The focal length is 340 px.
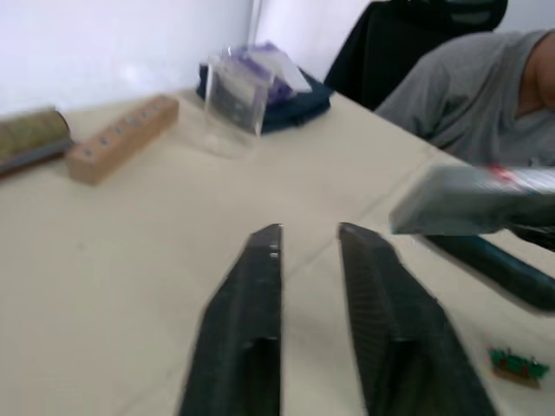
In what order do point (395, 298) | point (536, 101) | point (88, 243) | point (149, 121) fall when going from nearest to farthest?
point (395, 298) < point (88, 243) < point (149, 121) < point (536, 101)

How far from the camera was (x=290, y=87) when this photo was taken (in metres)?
0.518

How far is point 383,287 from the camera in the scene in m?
0.067

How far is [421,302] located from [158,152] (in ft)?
1.551

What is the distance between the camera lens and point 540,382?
0.308 metres

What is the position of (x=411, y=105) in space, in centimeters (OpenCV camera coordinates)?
(32.9, -25.2, 83.8)

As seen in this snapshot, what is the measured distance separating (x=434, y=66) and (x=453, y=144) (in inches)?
7.65

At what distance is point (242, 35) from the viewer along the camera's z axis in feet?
2.923

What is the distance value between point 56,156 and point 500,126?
87.1 cm

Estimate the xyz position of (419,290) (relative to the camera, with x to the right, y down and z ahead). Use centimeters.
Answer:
(2.8, 1.7, 6.7)

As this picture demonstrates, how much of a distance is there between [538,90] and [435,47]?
0.321 meters

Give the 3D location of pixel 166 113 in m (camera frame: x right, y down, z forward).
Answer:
(-0.162, -0.136, 0.493)

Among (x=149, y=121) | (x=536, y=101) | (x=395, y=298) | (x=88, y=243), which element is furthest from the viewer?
(x=536, y=101)

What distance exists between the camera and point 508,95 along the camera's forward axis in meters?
0.753

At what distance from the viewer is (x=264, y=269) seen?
72 millimetres

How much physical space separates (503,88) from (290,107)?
535 mm

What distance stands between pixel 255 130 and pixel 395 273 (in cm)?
43.4

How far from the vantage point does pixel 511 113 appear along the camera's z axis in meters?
0.758

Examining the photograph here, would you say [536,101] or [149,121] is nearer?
[149,121]

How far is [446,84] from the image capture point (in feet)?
2.635

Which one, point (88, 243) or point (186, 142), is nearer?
point (88, 243)

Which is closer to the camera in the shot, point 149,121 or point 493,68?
point 149,121

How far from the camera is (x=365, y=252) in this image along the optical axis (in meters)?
0.074
